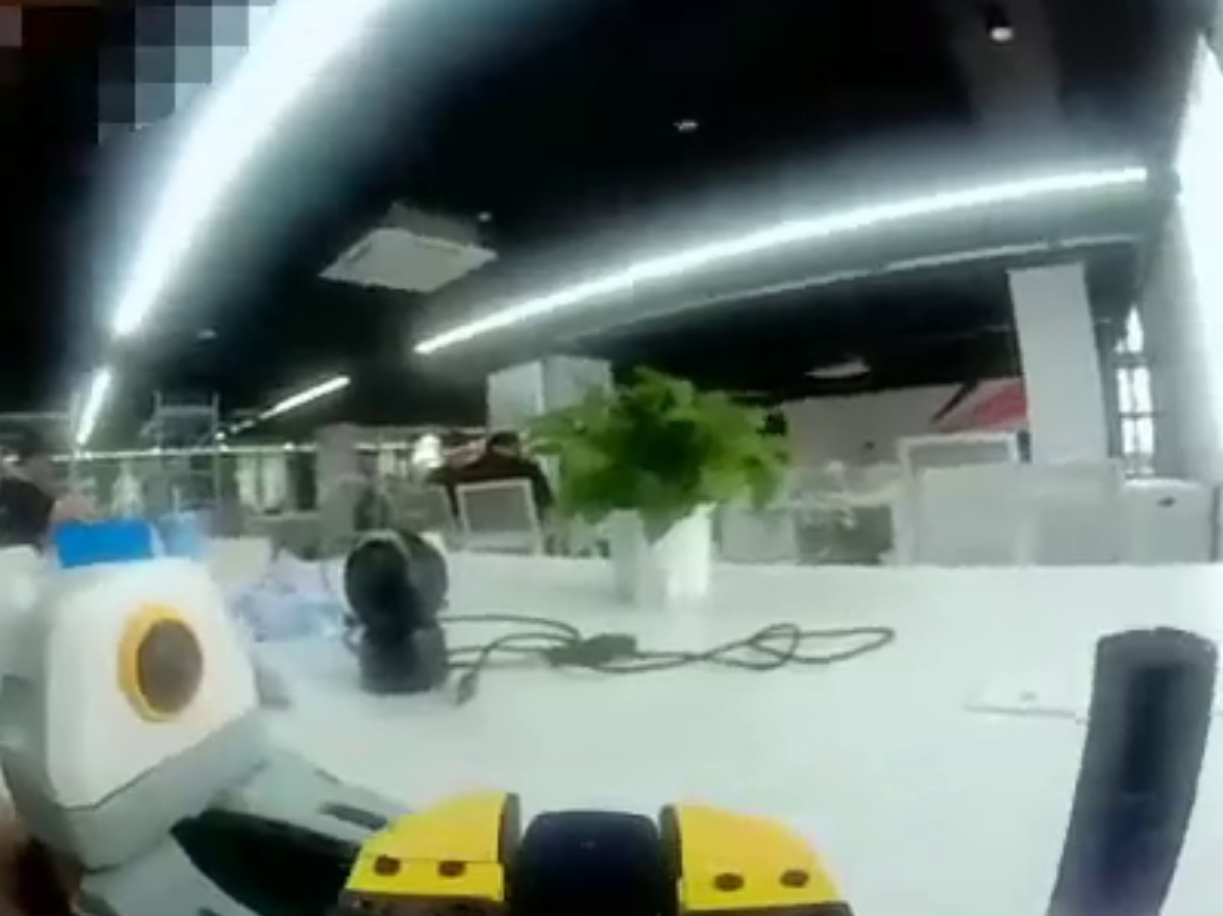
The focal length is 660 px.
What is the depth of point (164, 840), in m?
0.118
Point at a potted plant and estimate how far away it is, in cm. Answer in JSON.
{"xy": [649, 453], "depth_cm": 84.7}
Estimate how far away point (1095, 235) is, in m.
3.633
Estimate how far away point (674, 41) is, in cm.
231.2
